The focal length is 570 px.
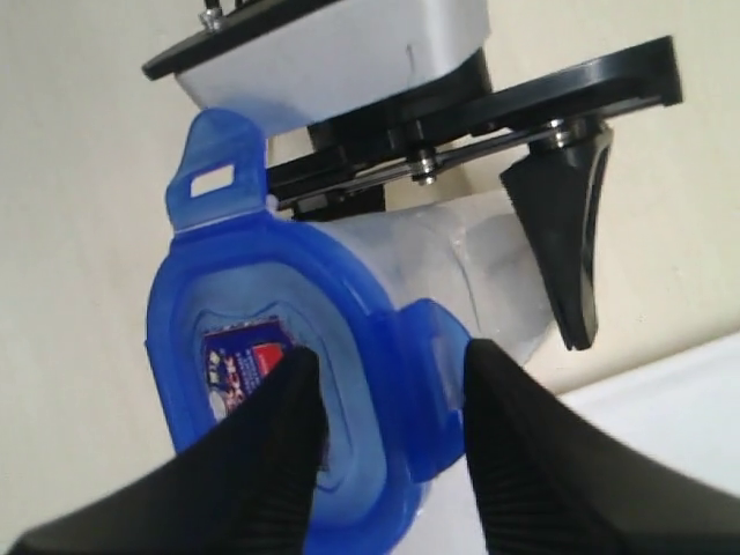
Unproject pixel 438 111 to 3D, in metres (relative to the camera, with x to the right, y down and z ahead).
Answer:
(0.018, -0.036, 0.146)

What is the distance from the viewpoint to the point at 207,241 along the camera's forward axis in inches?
5.02

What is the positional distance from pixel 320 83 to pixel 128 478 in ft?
0.838

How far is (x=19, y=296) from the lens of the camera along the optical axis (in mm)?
305

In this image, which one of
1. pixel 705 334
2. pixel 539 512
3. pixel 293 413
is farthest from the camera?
pixel 705 334

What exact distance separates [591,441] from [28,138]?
1.045ft

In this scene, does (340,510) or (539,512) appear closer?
(539,512)

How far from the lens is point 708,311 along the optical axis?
0.290 m

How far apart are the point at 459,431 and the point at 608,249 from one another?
0.207m

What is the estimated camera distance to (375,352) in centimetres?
11.1

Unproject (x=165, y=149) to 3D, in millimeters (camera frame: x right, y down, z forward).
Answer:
(-105, -53, 298)

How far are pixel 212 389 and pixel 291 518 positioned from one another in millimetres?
60

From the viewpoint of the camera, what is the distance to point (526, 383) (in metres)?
0.095

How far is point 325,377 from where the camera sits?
117 millimetres

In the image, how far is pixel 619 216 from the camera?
291 mm

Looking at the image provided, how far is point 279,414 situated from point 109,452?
25.8 centimetres

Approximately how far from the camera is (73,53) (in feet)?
0.986

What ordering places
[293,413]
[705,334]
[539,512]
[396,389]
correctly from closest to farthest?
[539,512]
[293,413]
[396,389]
[705,334]

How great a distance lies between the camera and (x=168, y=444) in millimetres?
297

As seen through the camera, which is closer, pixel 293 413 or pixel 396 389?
pixel 293 413

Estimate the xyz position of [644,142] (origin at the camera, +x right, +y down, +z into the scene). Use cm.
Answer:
(14.0, -5.6, 29.1)

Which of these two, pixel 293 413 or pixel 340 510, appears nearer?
pixel 293 413

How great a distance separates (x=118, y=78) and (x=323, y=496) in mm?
257
